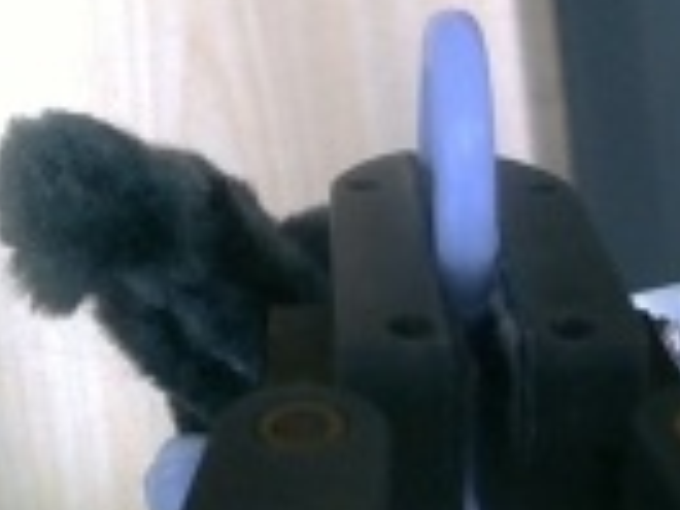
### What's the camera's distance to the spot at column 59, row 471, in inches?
About 11.3 inches.

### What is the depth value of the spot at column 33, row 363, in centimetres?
About 28.4 centimetres.

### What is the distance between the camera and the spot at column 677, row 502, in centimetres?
About 6.6 centimetres.

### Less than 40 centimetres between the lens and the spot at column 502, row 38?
Yep.

